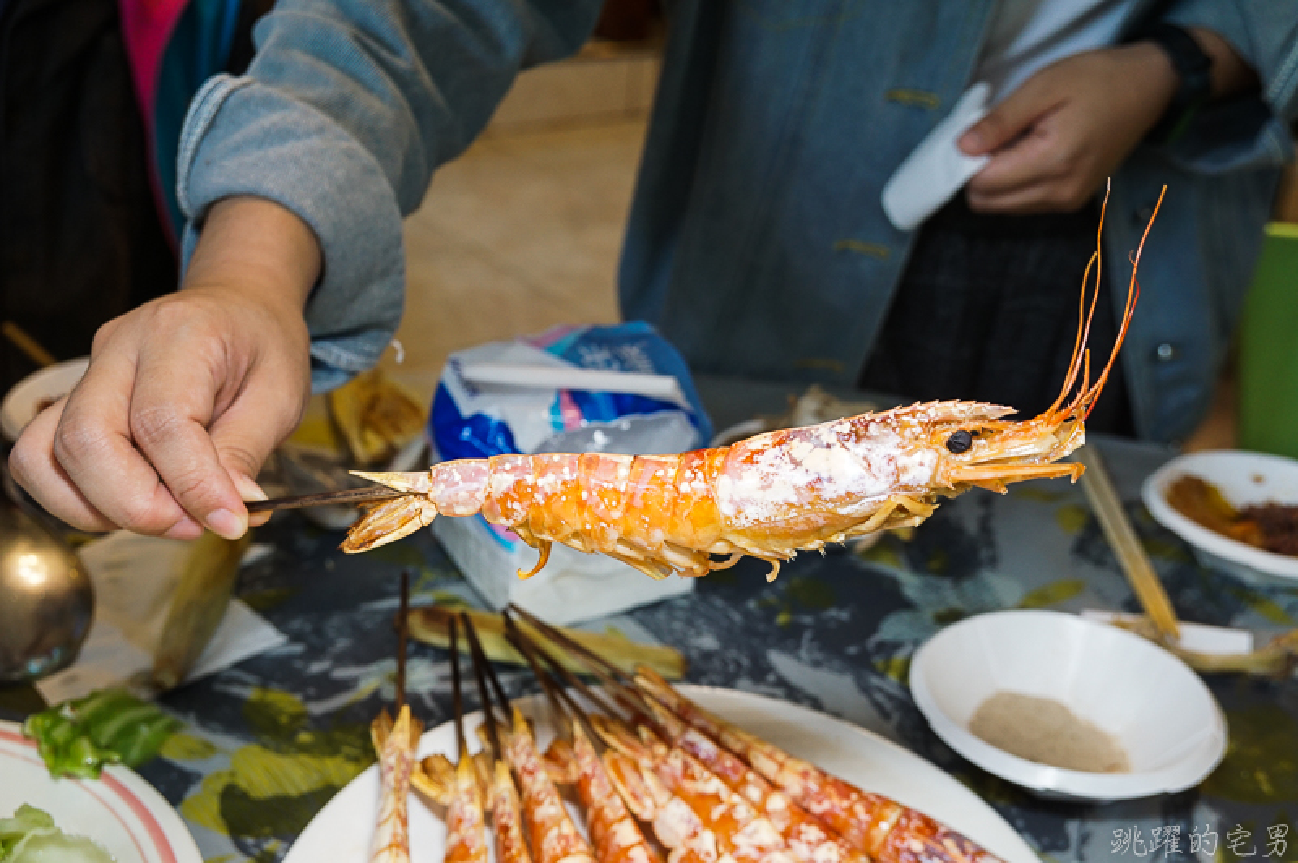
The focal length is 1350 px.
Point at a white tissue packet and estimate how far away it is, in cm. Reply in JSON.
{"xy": [936, 164], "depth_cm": 60.6}
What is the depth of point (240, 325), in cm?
39.7
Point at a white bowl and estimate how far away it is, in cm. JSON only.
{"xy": [1083, 685], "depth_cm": 47.3}
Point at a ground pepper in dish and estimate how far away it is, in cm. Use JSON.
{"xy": [1047, 734], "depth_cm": 45.6}
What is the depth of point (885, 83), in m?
0.638
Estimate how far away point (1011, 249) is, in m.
0.673
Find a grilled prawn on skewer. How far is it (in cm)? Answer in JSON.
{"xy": [758, 482], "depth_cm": 35.5}
